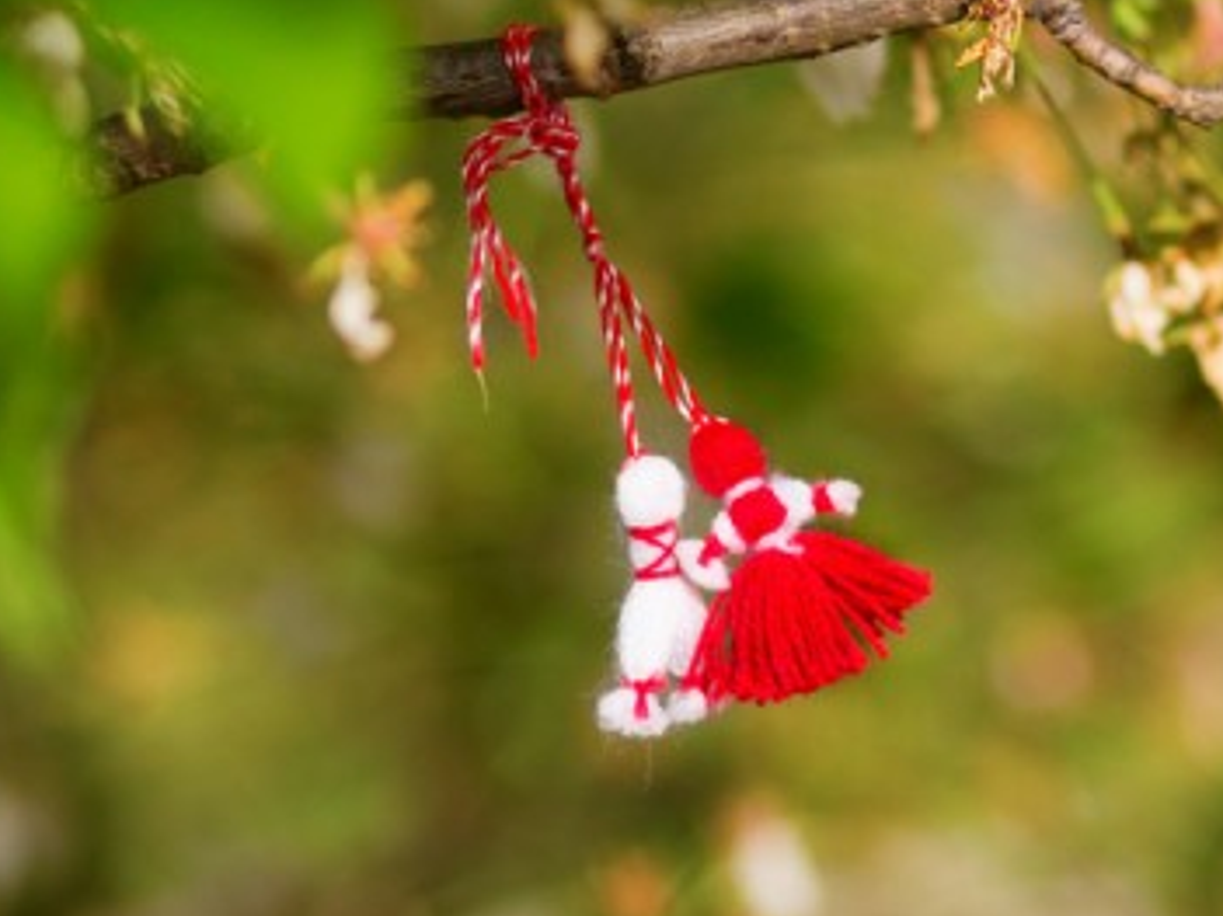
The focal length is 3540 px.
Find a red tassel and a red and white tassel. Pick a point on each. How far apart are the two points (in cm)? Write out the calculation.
Red tassel: at (803, 618), depth ≈ 45.3 cm
Red and white tassel: at (757, 517), depth ≈ 45.2 cm
Offset across the image ≈ 1.4 cm
Depth offset = 45.3 − 45.2 = 0.1 cm
Total distance = √(offset across the image² + depth offset²) = √(1.4² + 0.1²) = 1.4 cm
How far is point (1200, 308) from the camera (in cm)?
50.2
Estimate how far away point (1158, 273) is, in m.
0.492
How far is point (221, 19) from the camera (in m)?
0.324
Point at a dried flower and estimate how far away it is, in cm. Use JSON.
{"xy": [1217, 287], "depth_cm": 49.1}
